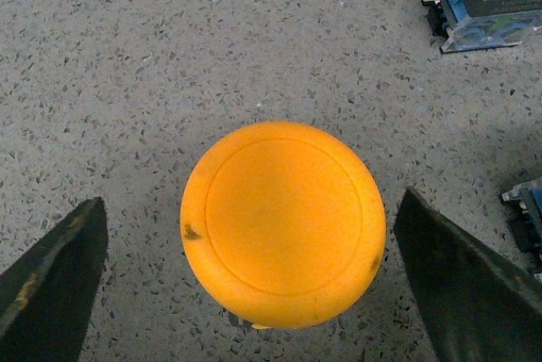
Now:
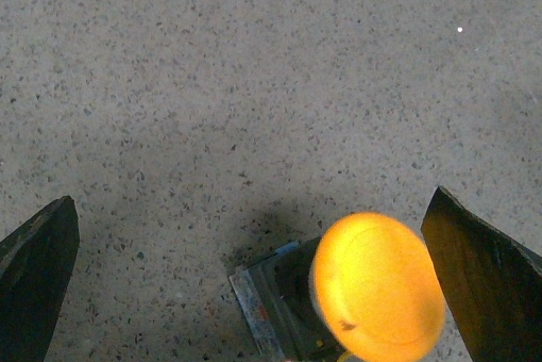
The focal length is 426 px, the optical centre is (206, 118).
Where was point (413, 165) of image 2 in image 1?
out of view
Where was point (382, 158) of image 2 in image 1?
out of view
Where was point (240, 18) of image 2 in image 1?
out of view
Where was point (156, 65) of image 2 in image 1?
out of view
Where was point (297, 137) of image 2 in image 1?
out of view
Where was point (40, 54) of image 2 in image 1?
out of view
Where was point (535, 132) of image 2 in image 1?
out of view
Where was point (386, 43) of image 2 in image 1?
out of view
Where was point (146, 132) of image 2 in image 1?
out of view
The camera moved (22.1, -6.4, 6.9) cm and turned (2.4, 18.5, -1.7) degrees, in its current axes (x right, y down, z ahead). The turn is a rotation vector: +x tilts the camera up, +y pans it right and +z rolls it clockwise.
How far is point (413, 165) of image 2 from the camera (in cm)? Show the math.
Same point in image 1: out of view, so can't triangulate
Depth ≈ 22.2 cm
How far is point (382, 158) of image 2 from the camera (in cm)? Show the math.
Same point in image 1: out of view, so can't triangulate
Depth ≈ 21.9 cm
